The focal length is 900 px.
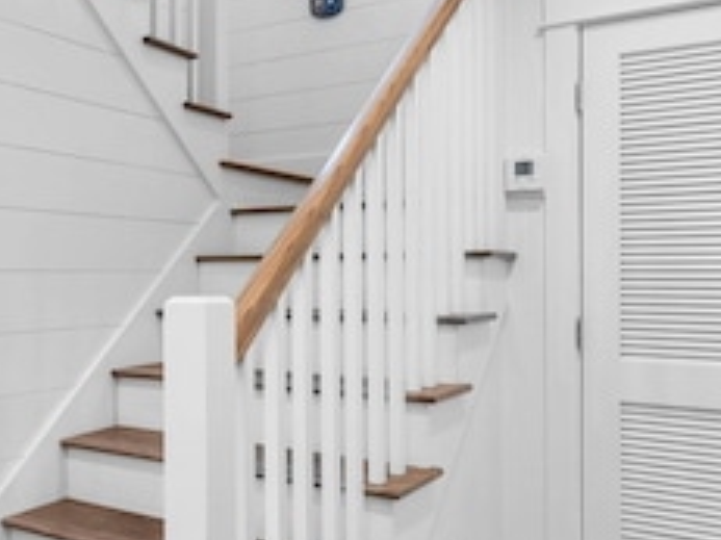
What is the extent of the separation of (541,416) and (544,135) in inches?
34.8

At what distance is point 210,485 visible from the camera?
1489 mm

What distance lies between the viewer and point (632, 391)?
2909 millimetres

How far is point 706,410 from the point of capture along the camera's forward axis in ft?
9.30

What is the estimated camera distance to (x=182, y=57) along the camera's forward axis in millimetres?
3100

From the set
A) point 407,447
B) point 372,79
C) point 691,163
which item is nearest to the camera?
point 407,447

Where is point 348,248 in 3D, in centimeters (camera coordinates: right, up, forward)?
(-4, 5, 207)

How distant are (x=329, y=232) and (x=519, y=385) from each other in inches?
50.0

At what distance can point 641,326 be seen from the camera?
2.91 m

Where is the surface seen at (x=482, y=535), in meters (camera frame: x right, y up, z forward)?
(0.34, -0.81, 2.85)

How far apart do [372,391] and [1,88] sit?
1301 mm

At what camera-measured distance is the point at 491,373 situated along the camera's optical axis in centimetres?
296

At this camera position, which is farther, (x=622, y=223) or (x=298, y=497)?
(x=622, y=223)

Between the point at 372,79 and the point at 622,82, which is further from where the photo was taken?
the point at 372,79

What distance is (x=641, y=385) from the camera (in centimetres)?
290

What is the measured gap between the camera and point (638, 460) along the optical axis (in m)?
2.90

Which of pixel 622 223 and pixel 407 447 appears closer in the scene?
pixel 407 447

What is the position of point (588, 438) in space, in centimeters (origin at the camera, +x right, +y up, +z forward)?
(66, -52, 296)

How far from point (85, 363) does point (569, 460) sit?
1.53 m

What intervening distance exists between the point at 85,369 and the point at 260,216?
3.09 feet

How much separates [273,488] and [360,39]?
101 inches

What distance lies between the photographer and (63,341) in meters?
2.60

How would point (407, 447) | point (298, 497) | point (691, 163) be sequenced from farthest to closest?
point (691, 163) > point (407, 447) > point (298, 497)
